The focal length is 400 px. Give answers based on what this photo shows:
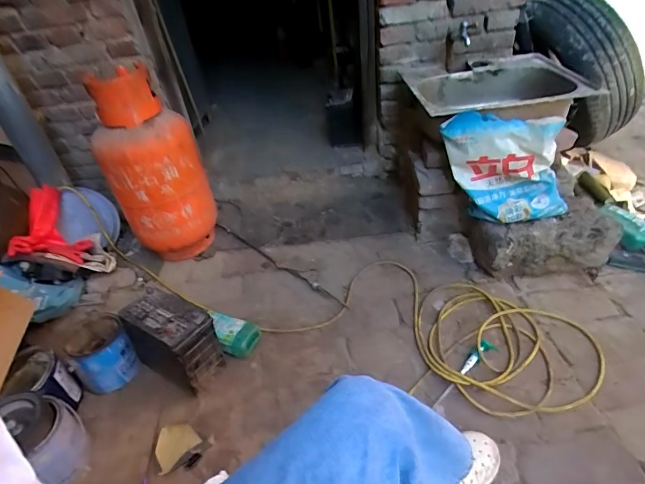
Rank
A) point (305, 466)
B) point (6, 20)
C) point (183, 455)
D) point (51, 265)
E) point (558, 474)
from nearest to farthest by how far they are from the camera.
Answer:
1. point (305, 466)
2. point (558, 474)
3. point (183, 455)
4. point (51, 265)
5. point (6, 20)

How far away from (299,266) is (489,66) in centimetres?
93.7

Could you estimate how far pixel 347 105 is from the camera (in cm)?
173.6

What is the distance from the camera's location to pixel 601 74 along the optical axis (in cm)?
133.6

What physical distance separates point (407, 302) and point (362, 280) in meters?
0.163

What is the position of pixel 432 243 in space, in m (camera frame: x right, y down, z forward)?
(0.383, 0.007, 1.393)

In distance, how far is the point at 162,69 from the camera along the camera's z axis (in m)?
1.675

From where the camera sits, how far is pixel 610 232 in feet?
3.674

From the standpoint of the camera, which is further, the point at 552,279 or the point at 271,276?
the point at 271,276

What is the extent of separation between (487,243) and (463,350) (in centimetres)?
33.3

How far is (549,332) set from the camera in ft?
3.518

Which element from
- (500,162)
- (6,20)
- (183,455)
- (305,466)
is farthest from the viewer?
(6,20)

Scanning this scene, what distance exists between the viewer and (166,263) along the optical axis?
58.40 inches

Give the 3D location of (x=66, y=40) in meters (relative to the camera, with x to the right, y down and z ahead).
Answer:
(-0.950, -0.750, 1.487)

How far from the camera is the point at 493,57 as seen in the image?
1373 millimetres

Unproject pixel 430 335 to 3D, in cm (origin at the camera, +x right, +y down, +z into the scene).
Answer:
(29.7, 25.7, 110.4)

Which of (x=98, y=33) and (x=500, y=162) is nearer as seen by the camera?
(x=500, y=162)

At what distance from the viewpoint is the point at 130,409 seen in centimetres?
105.2

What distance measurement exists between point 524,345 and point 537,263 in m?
0.266

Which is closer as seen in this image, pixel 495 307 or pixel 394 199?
pixel 495 307

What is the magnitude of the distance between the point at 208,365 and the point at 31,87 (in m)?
1.390

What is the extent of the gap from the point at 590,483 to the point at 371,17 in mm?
1258

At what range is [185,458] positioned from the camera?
0.917 m
